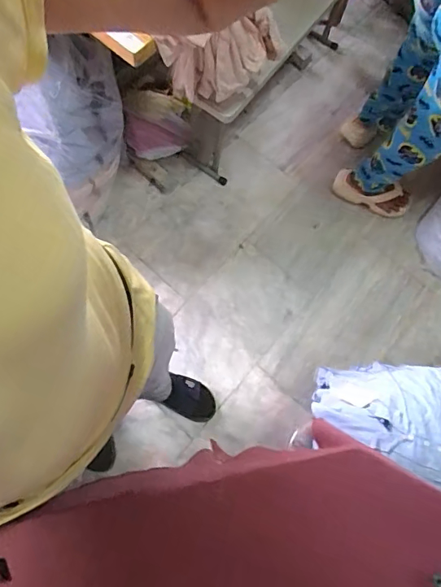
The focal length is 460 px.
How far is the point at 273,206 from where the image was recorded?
1.63 meters

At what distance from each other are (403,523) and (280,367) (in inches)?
34.46

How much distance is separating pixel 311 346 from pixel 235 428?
1.138 feet

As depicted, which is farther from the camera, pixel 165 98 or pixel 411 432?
pixel 165 98

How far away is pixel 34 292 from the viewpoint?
0.28m

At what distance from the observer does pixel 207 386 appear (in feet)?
4.62

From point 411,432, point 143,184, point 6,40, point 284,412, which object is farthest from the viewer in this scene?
point 143,184

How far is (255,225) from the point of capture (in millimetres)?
1600

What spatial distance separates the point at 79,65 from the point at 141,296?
0.86 m

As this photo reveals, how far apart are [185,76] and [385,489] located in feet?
3.25

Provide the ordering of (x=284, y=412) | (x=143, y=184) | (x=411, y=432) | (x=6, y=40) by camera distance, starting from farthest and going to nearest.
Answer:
(x=143, y=184)
(x=284, y=412)
(x=411, y=432)
(x=6, y=40)

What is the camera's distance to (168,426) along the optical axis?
4.558 ft

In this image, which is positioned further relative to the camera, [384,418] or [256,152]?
[256,152]

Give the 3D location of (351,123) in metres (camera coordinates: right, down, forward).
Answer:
(0.477, -0.625, 1.650)

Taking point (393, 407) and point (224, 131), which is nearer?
point (393, 407)

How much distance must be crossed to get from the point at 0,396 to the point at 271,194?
1.46 m

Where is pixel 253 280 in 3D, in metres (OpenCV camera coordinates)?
(0.110, -0.049, 1.534)

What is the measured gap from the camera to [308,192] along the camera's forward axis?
165.7 cm

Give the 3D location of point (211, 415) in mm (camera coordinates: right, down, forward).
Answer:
(-27, 356, 1382)

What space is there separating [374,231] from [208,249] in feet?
1.88

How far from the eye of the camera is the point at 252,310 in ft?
4.95

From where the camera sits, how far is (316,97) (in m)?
1.73

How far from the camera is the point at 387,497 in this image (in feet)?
1.95
